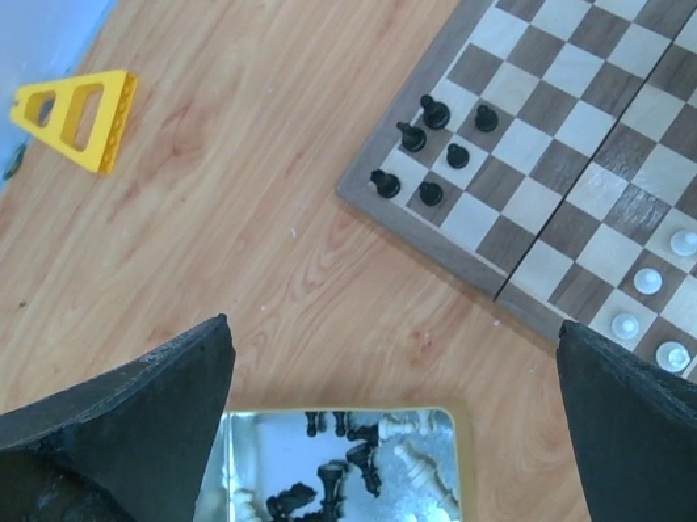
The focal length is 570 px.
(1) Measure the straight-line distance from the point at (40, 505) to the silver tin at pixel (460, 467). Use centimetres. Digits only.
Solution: 30.8
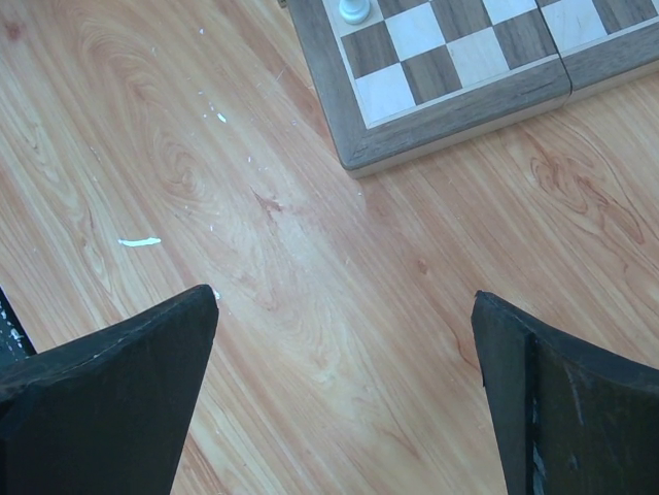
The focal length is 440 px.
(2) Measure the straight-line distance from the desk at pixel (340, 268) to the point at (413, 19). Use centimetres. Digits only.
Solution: 16.4
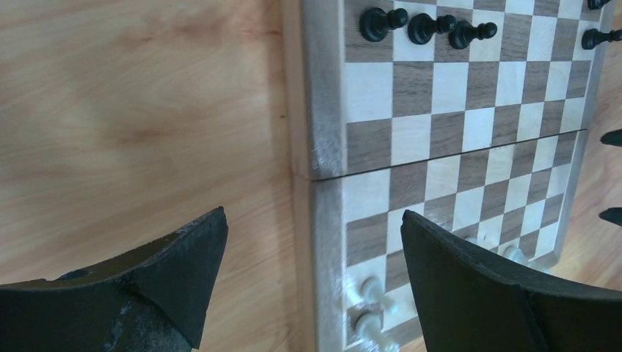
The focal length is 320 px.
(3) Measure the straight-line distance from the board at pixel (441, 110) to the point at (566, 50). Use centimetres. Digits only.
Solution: 13.9
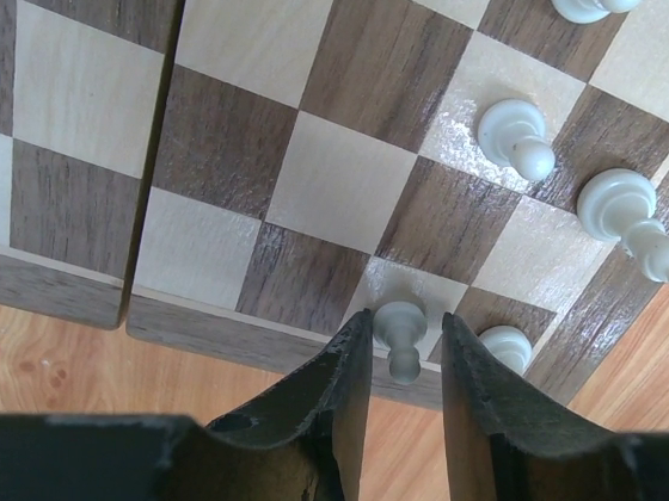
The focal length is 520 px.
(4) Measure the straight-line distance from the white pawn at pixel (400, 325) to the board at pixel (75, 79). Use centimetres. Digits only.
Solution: 9.6
